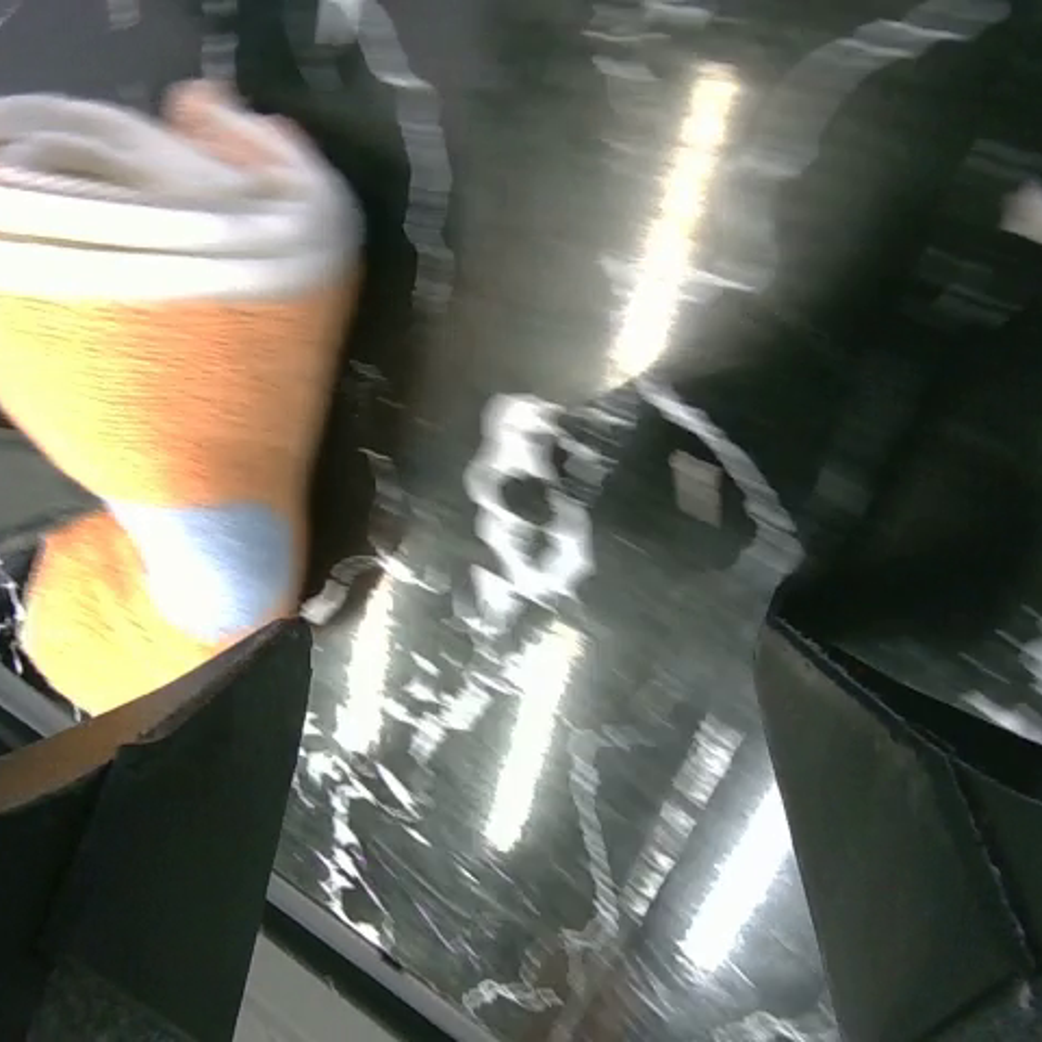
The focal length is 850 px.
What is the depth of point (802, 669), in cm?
12.5
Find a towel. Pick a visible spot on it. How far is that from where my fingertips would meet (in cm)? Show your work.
Where the fingertips would meet: at (530, 641), depth ≈ 14.9 cm
Towel: at (137, 281), depth ≈ 12.6 cm
Ahead = object depth − fingertip depth = 12.6 − 14.9 = -2.3 cm
Right of the fingertips ≈ -5.8 cm
Down from the fingertips ≈ -5.7 cm
Distance = √(ahead² + right² + down²) = √((-2.3)² + (-5.8)² + (-5.7)²) = 8.5 cm
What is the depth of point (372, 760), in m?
0.231
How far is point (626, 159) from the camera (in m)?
0.132
